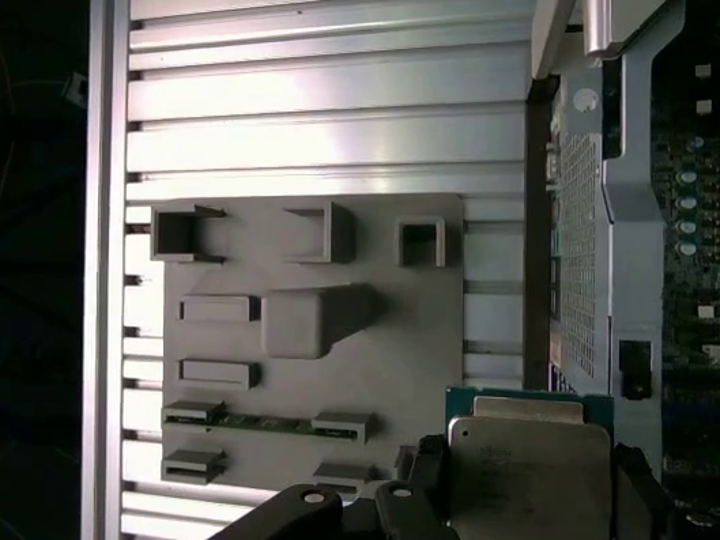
Say whether the chip at 528,490 is located less than 7.2 cm from the camera that shot this. Answer yes or no.
Answer: no
what's the real distance the chip at 528,490 to the spot at pixel 421,78
Answer: It's about 28.4 cm.
How far does the camera sit from the spot at pixel 421,78?
Answer: Its depth is about 36.3 cm.
At what distance from the camera does the spot at pixel 346,357 appear?
Answer: I'd estimate 36.9 cm.
By what amount is the spot at pixel 681,90 deeper than the spot at pixel 304,347?
Answer: 7.5 cm more distance.
Could you estimate how far the spot at pixel 49,71 is from the camera?
Answer: The depth is 135.4 cm.
